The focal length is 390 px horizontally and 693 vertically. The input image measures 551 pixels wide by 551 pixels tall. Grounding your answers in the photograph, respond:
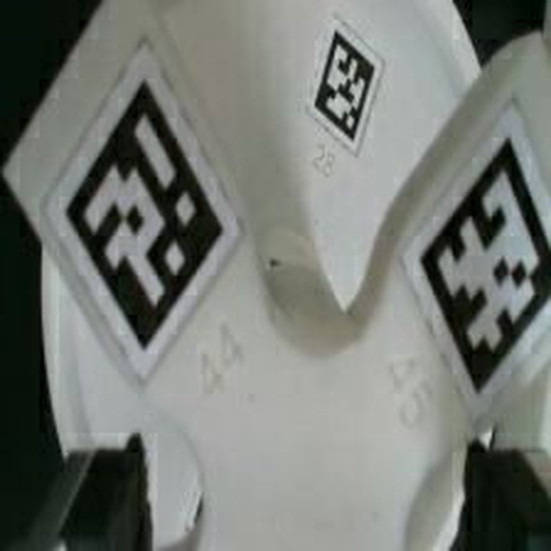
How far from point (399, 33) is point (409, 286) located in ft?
0.380

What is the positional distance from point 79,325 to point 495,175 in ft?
0.533

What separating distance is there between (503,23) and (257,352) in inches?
6.35

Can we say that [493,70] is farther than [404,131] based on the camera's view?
No

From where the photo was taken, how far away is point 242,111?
16.6cm

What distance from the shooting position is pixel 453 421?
69 mm

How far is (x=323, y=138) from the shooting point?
17.0 centimetres

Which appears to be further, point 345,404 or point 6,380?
point 6,380

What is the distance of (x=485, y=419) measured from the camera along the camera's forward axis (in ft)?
0.229

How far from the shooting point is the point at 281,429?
0.226 ft

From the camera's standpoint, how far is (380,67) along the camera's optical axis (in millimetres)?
167

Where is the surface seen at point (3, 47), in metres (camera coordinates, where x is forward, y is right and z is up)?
(0.162, -0.115, 0.052)

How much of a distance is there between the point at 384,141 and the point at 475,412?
0.369 feet

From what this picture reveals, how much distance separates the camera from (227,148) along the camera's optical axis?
0.550 feet

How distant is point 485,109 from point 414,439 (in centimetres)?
3.4

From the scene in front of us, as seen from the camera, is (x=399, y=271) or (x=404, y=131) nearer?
(x=399, y=271)

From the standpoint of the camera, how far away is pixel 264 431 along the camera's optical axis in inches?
2.73

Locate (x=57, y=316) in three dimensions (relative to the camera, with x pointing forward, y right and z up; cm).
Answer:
(16.5, -9.4, -1.1)

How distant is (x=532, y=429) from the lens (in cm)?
17.6

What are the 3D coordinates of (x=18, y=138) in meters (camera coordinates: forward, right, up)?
(0.166, -0.112, 0.032)

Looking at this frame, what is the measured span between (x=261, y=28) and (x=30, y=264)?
117 millimetres
